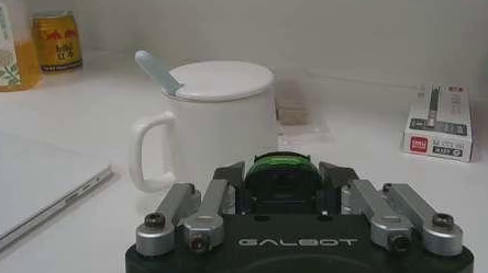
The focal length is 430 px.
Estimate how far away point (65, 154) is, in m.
0.390
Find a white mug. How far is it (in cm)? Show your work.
Location: (219, 122)
Edge pixels: (133, 130), (275, 118)
Apparent span = sqrt((275 - 133)**2 + (130 - 118)**2) = 143 px
Real span ~ 10.1 cm
Depth = focal length * real span / apparent span = 430 * 10.1 / 143 = 30.4 cm
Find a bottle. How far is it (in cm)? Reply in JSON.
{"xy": [1, 20], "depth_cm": 56.5}
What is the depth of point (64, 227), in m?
0.309
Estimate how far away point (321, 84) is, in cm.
59.0
